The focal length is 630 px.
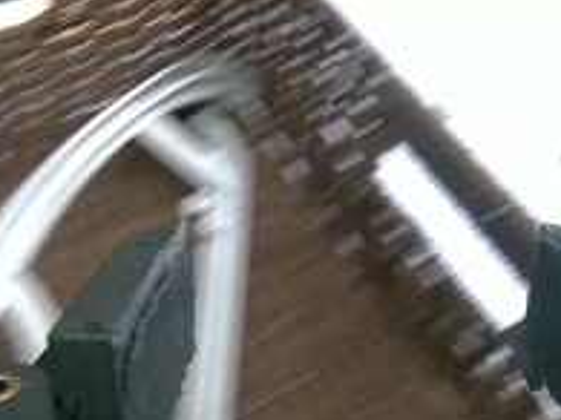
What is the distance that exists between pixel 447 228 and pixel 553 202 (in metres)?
0.149

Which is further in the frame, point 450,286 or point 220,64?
point 220,64

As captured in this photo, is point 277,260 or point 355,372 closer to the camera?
point 355,372

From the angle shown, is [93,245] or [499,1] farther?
[499,1]

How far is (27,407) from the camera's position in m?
0.063

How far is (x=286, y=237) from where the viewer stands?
31.1cm

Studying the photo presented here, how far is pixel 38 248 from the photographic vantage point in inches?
11.83

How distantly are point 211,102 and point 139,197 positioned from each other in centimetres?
6.7

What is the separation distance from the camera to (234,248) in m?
0.303

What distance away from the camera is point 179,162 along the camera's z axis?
0.317 metres

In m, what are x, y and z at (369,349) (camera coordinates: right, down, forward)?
(0.040, 0.063, 0.279)

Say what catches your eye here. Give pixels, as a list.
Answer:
- hanger [208, 317]

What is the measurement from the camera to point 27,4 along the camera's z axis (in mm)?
286

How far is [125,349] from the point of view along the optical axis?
0.231ft

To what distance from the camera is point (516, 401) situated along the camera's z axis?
0.227 meters

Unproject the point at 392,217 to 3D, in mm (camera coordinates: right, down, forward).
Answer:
(47, 3, 259)

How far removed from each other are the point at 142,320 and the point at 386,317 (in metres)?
0.223

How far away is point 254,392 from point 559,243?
197 millimetres
